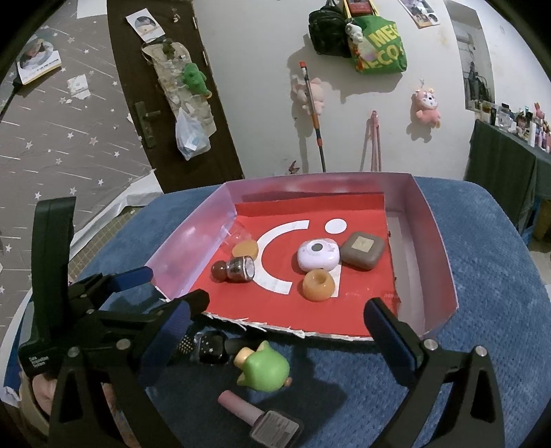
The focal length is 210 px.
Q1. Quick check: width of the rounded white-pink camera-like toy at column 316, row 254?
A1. 4.9 centimetres

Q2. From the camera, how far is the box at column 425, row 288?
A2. 17.5 centimetres

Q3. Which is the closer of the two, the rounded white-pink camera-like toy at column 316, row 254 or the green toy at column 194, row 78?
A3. the rounded white-pink camera-like toy

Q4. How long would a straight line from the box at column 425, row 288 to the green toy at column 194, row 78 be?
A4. 137.8 centimetres

